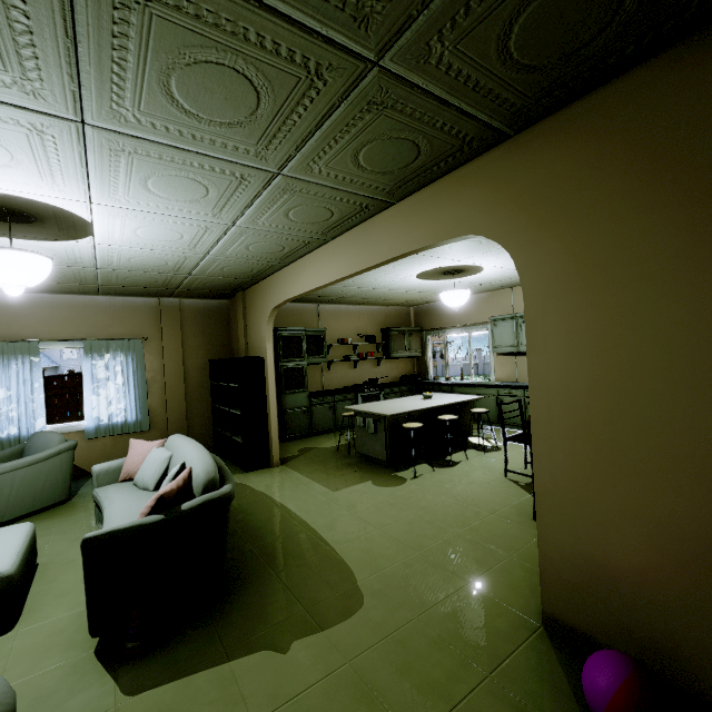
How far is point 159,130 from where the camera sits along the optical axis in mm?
1798

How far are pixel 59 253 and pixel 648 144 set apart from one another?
184 inches

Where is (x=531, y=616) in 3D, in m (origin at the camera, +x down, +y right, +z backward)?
(1.55, 1.04, -2.11)

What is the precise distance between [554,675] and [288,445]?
539cm

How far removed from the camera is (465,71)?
1.53m

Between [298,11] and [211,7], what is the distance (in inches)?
11.3

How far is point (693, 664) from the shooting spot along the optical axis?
1.51 metres

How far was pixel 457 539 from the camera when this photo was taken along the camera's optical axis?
303 centimetres

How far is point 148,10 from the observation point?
1.19 m

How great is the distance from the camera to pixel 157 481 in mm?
3246

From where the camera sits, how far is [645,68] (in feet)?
5.05

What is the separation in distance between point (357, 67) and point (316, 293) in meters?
5.19

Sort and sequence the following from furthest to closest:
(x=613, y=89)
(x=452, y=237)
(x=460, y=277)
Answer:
(x=460, y=277) > (x=452, y=237) > (x=613, y=89)

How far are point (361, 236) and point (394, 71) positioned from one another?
1764 millimetres

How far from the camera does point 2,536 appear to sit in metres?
2.72

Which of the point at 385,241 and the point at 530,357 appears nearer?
the point at 530,357

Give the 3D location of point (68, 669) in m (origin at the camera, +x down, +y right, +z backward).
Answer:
(1.71, -1.57, -1.94)

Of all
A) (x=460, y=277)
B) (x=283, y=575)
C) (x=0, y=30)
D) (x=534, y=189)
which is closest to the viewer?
(x=0, y=30)

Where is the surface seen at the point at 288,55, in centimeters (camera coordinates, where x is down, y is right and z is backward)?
(-118, -26, -140)

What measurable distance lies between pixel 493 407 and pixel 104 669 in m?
6.70

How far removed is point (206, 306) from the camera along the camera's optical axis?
664 centimetres

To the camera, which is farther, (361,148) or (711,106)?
(361,148)

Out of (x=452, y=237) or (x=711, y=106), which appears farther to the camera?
(x=452, y=237)
